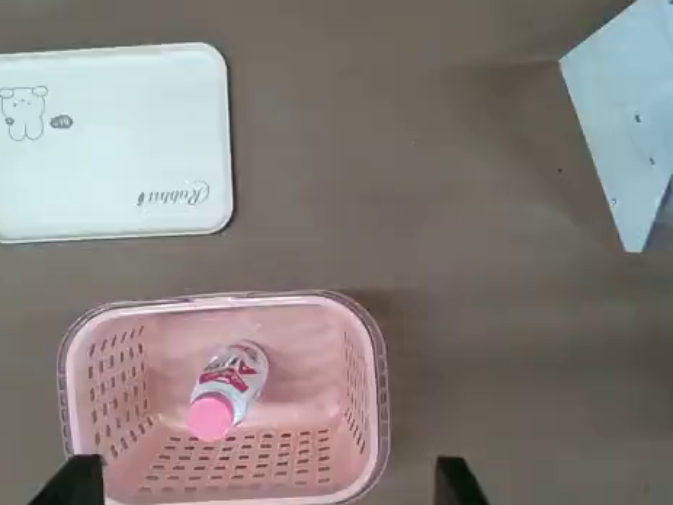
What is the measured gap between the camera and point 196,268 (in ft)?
2.188

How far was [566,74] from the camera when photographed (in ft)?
2.211

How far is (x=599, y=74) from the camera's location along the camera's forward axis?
2.002 feet

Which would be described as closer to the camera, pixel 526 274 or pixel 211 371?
pixel 211 371

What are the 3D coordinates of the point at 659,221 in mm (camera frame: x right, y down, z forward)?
(343, -32, 620)

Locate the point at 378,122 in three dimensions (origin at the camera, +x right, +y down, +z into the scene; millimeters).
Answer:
(48, -151, 672)

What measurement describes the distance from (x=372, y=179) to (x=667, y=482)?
1.669 feet

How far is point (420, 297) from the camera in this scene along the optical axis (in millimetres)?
675

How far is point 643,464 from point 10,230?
0.812 m

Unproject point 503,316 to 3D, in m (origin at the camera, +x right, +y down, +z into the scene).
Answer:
(0.198, 0.077, 0.678)

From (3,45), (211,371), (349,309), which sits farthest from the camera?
(3,45)

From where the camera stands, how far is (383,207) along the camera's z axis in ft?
2.208

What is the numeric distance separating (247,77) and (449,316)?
1.209ft

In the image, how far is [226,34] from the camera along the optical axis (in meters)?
0.666

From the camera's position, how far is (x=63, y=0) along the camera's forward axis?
660 mm

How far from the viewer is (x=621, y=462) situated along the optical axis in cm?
68.3

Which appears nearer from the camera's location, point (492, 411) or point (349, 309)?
point (349, 309)

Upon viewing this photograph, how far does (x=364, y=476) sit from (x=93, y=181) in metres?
0.454

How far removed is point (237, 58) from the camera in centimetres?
66.7

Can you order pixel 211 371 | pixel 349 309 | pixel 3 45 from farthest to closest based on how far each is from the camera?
pixel 3 45
pixel 211 371
pixel 349 309

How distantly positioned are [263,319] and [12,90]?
40.4 cm

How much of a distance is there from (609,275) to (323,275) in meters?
0.338

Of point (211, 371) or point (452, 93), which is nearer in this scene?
point (211, 371)
